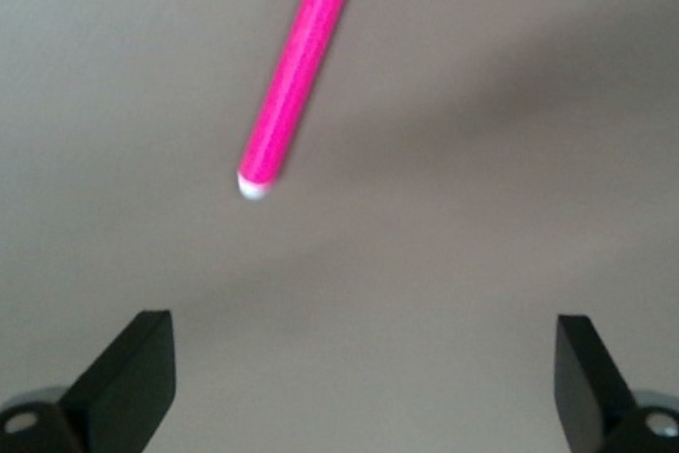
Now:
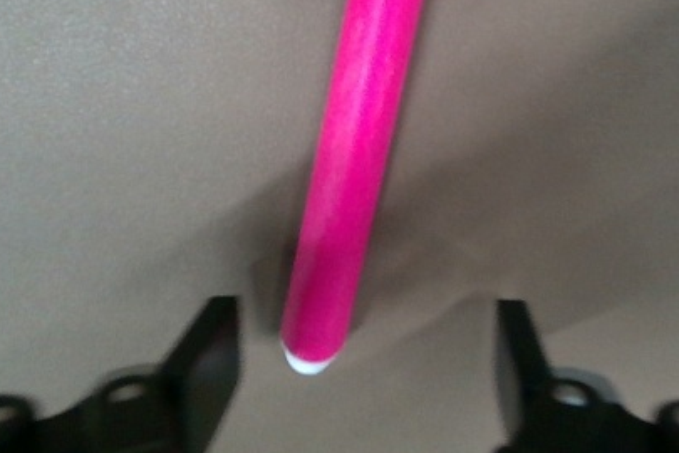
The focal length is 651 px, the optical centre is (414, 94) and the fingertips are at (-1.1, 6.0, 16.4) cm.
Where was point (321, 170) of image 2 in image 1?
[276, 81]
